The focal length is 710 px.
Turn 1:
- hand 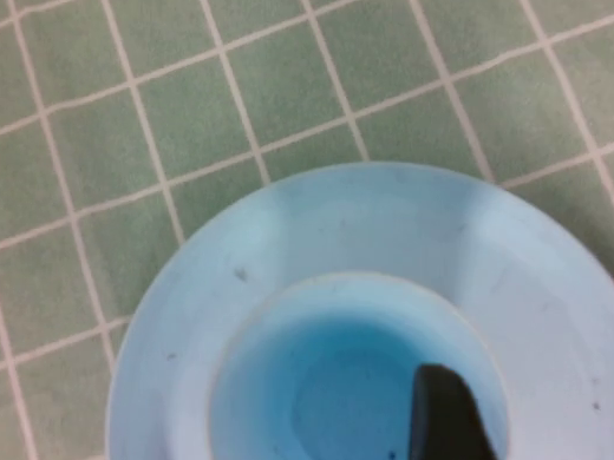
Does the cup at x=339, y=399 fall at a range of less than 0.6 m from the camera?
yes
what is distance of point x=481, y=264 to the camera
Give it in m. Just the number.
0.258
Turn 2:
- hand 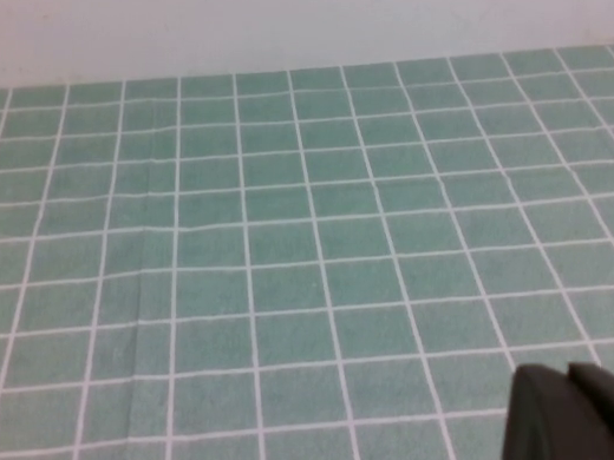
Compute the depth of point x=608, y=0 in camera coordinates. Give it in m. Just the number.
0.643
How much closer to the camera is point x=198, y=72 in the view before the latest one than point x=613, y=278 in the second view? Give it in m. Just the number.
0.179
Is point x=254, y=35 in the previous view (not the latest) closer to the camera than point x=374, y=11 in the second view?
yes
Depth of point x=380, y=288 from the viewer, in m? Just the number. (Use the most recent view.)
0.452
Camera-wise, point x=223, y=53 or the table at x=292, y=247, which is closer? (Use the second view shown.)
table at x=292, y=247
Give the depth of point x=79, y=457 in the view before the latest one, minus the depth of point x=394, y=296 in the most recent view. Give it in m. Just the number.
-0.183
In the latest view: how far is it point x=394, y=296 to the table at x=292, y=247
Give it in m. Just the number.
0.077
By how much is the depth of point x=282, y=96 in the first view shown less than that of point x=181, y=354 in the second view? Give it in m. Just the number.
0.132
